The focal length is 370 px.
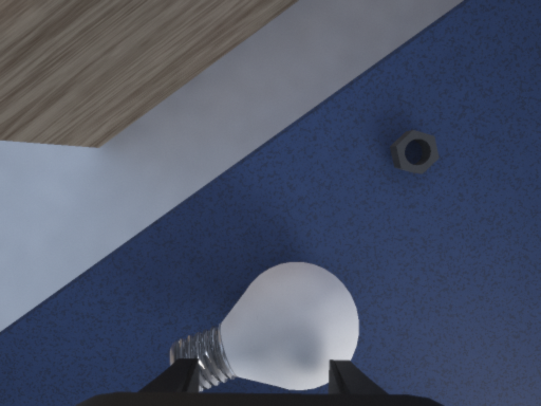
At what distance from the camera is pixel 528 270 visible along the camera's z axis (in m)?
0.200

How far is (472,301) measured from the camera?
0.661 ft

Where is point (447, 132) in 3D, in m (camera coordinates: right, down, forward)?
(0.091, -0.036, 0.191)

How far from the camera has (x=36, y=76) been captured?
42.7cm

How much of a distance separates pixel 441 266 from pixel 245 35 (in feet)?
2.234

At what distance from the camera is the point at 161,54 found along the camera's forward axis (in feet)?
1.908

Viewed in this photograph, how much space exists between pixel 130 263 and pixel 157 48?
1.492 feet

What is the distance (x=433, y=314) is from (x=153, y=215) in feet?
2.311

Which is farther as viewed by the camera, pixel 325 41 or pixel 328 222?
pixel 325 41

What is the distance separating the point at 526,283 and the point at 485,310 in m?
0.026

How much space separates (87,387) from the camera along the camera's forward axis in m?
0.206

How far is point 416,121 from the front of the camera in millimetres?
190

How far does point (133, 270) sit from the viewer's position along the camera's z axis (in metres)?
0.198

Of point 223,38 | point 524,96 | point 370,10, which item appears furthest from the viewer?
point 370,10

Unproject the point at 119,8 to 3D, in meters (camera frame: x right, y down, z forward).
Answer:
(-0.168, -0.216, 0.413)

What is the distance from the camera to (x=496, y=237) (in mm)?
197

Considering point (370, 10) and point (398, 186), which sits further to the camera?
point (370, 10)

